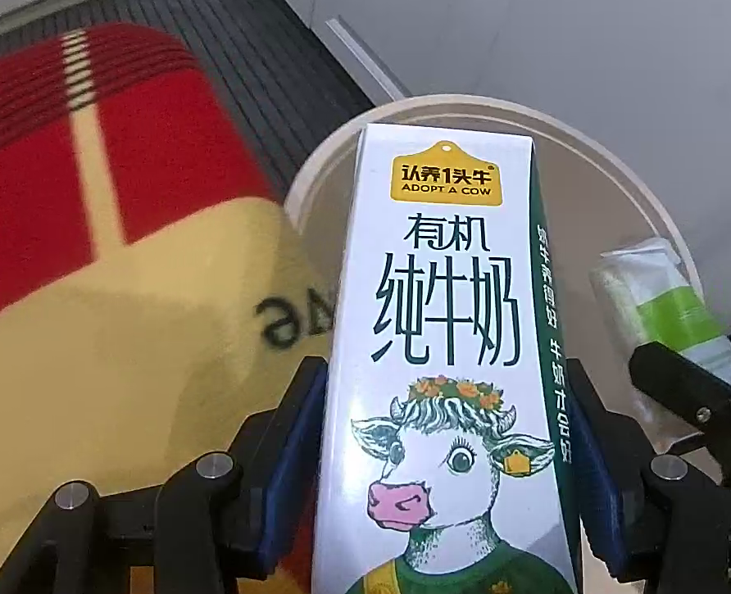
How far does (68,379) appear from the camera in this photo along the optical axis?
0.452 ft

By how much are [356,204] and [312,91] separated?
2.903ft

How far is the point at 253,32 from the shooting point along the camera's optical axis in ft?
3.211

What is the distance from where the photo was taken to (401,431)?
92mm

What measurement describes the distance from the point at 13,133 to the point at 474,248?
200 mm

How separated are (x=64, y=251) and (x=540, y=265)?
0.506 feet

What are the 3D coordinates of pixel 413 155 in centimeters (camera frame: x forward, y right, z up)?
(12.0, 1.1, 3.5)

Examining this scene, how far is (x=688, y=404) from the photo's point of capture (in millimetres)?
141

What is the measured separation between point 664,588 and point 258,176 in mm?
182

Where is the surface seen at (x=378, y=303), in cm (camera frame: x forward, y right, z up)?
(10.4, 0.3, -0.1)

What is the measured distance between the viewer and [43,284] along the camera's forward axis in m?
0.149

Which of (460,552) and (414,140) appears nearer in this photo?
(460,552)

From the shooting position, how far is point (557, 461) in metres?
0.087

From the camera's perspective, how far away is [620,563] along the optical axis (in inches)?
2.51

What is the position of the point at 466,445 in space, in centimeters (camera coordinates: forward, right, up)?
(9.0, 1.8, -2.8)

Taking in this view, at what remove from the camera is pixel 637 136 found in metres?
0.439

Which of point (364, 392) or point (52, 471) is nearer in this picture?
point (364, 392)

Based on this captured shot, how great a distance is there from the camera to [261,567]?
0.232ft

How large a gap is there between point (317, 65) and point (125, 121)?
857mm

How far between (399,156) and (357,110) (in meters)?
0.844

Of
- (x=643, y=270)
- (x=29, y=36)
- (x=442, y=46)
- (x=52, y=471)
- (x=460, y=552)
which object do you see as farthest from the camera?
(x=29, y=36)

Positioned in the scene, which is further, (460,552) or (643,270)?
(643,270)

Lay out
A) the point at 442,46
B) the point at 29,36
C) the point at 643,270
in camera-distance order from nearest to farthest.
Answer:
the point at 643,270, the point at 442,46, the point at 29,36
